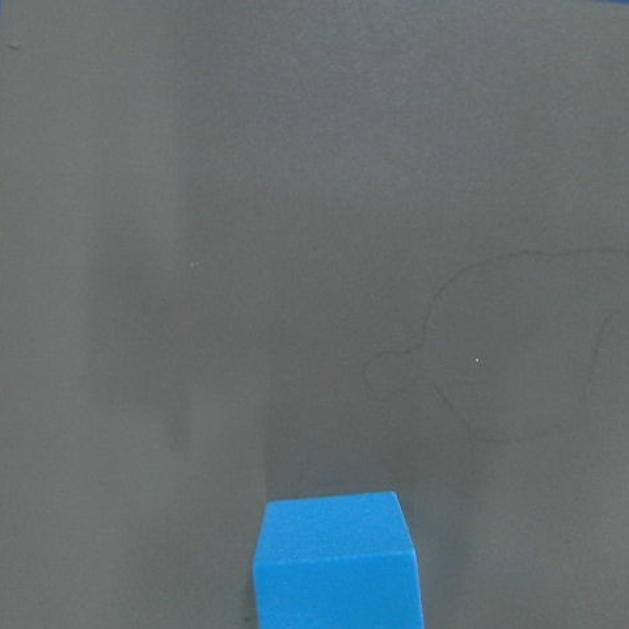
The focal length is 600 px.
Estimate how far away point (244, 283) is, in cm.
22.4
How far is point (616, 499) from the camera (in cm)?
22.1
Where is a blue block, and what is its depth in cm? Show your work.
Position in the image: (336, 557)
Opposite edges: (253, 572), (416, 559)
Size in the image = sqrt((416 - 253)**2 + (572 - 559)**2) = 164 px
True size ~ 4.7 cm
Distance from the camera = focal length * true size / size in the image = 600 * 4.7 / 164 = 17.2 cm
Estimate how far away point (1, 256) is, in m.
0.229
